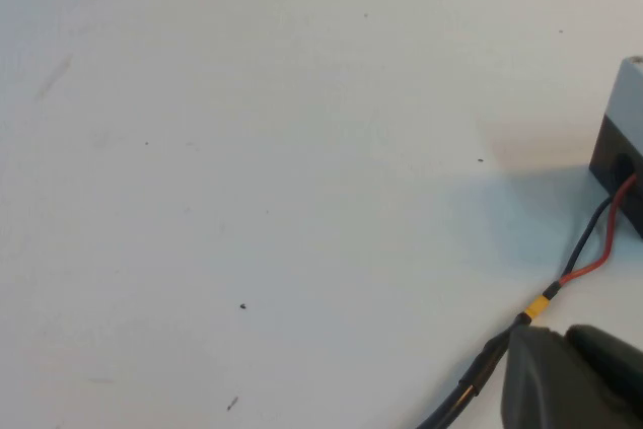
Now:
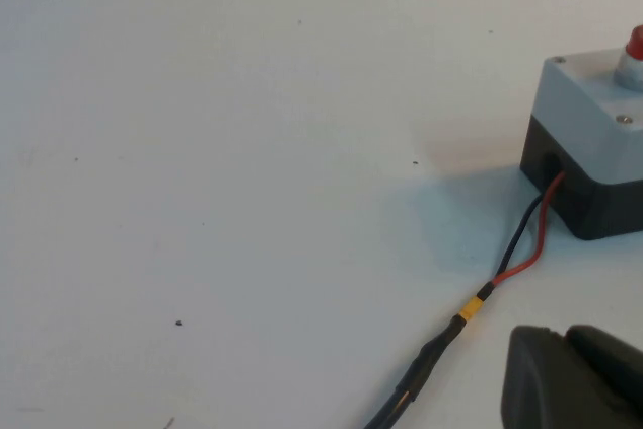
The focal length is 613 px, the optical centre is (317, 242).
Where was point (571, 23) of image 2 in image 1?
[642, 27]
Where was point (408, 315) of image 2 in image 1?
[471, 311]
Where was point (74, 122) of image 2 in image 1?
[144, 111]
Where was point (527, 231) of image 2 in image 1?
[595, 233]
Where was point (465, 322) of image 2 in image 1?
[530, 319]
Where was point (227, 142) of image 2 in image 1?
[291, 135]
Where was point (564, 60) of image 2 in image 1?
[642, 60]
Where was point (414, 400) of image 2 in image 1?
[478, 394]
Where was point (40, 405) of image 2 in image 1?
[111, 377]
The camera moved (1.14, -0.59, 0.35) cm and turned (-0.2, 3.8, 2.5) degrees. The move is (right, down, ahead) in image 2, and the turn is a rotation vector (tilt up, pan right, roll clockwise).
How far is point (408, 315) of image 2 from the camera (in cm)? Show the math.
In image 1: (471, 311)
Lens distortion: small
With the camera's turn undone = (471, 311) rotated by (0.2, -3.8, -2.5) degrees = (431, 302)
Disparity in x = 431 − 408 = 23 px
Pixels from centre = 431 − 317 = 114 px
Depth = (focal length × move right − pixels from centre × move ahead) ÷ disparity = (613 × 1.14 − 114 × 0.35) ÷ 23 = (698.82 − 39.9) ÷ 23 = 658.92 ÷ 23 = 28.6 cm
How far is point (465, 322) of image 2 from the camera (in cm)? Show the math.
In image 1: (530, 319)
Lens distortion: small
With the camera's turn undone = (530, 319) rotated by (0.2, -3.8, -2.5) degrees = (488, 307)
Disparity in x = 488 − 465 = 23 px
Pixels from centre = 488 − 317 = 171 px
Depth = (focal length × move right − pixels from centre × move ahead) ÷ disparity = (613 × 1.14 − 171 × 0.35) ÷ 23 = (698.82 − 59.85) ÷ 23 = 638.97 ÷ 23 = 27.8 cm
